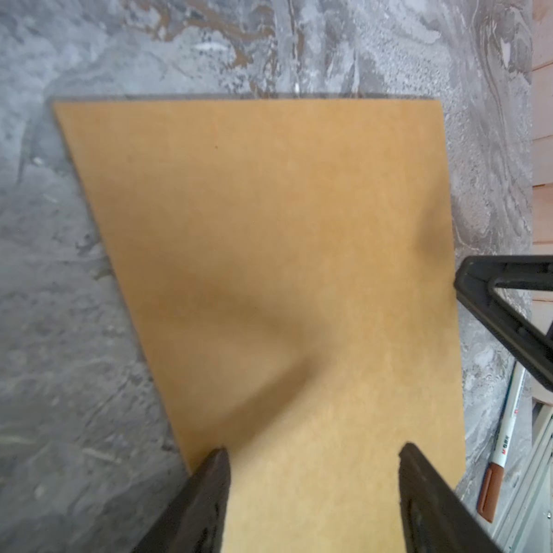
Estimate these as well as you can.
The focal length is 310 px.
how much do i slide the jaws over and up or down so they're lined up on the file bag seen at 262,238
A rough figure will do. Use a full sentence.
The gripper is lined up with the file bag seen at 262,238 once it moves 1 inch left and 2 inches up.

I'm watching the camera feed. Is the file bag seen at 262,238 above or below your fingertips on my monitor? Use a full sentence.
In the photo, the file bag seen at 262,238 is above the fingertips.

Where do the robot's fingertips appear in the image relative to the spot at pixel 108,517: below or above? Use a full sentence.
The robot's fingertips appear above the spot at pixel 108,517 in the image.

